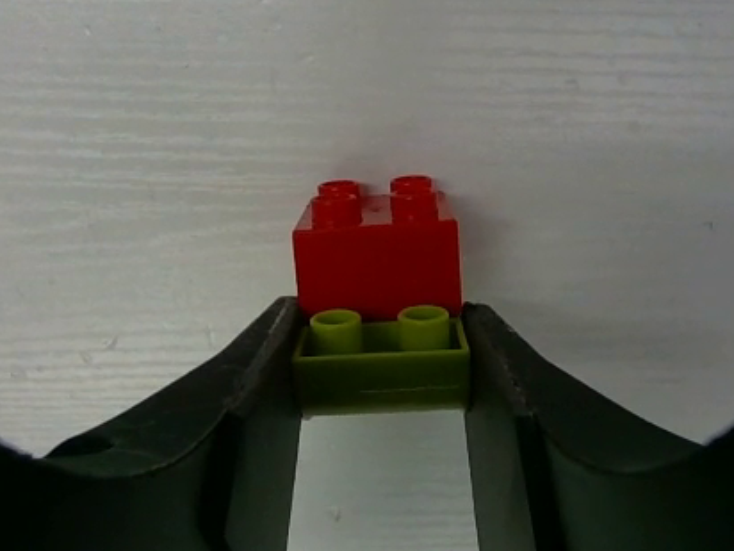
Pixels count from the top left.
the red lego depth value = 0.133 meters
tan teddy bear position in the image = not visible
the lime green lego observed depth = 0.123 meters
